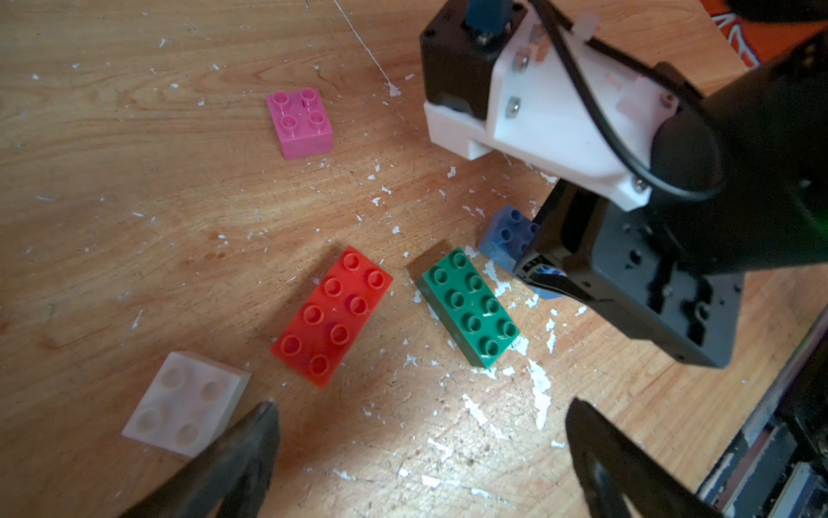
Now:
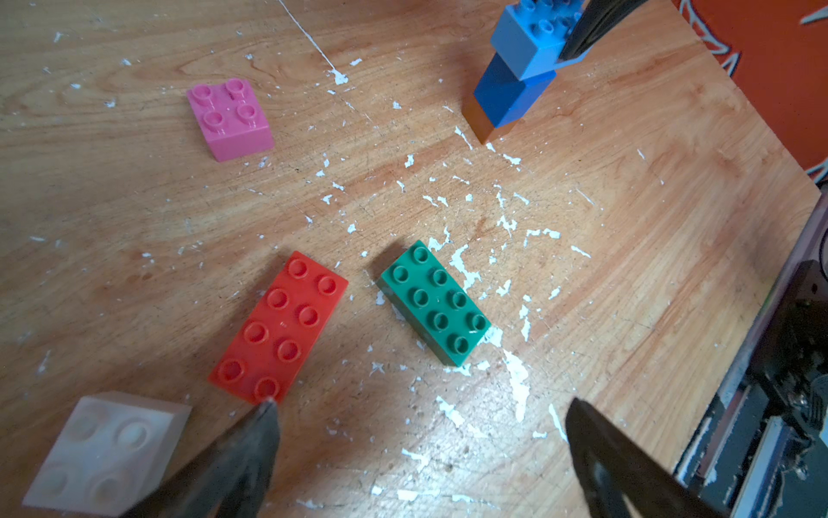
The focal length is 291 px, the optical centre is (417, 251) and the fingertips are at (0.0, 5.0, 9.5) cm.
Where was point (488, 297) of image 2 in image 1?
[517, 307]
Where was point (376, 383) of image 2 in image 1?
[409, 374]
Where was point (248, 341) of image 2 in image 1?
[306, 321]
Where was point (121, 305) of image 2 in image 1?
[199, 278]
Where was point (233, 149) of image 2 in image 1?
[300, 150]
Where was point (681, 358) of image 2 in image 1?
[705, 389]
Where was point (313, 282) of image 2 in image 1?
[363, 275]
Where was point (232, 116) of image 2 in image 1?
[303, 121]
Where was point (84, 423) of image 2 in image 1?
[174, 373]
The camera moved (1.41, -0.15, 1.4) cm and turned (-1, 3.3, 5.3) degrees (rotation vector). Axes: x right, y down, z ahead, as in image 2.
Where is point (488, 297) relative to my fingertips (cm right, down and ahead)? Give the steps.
Same point in image 1: (517, 307)
Lens distortion: small
Corrected for the turn = (517, 307) rotated by (1, -3.3, -5.3) degrees = (503, 292)
Disparity in x = 503 - 488 = 15 px
Pixels from centre = 503 - 417 = 86 px
Depth = (focal length * move right - pixels from centre * move ahead) / disparity = (291 * 1.41 - 86 * 1.4) / 15 = (410.31 - 120.4) / 15 = 289.91 / 15 = 19.3 cm
Right of the camera ≈ 4.7 cm
Down from the camera ≈ 2.9 cm
From the fingertips = (right, down, depth) - fingertips = (4.7, 2.9, 19.3) - (0.0, 5.0, 9.5) = (4.7, -2.1, 9.8) cm
Would closing now pinch that exact spot? no
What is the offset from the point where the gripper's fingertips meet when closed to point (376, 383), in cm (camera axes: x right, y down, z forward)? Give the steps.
Same point in image 1: (409, 374)
Lens distortion: small
Corrected for the turn = (409, 374) rotated by (1, -3.3, -5.3) degrees = (403, 369)
Disparity in x = 403 - 376 = 27 px
Pixels from centre = 403 - 417 = -14 px
Depth = (focal length * move right - pixels from centre * move ahead) / disparity = (291 * 1.41 - (-14) * 1.4) / 27 = (410.31 - (-19.6)) / 27 = 429.91 / 27 = 15.9 cm
Right of the camera ≈ -2.3 cm
Down from the camera ≈ 6.8 cm
From the fingertips = (right, down, depth) - fingertips = (-2.3, 6.8, 15.9) - (0.0, 5.0, 9.5) = (-2.3, 1.8, 6.4) cm
Would closing now pinch that exact spot? no
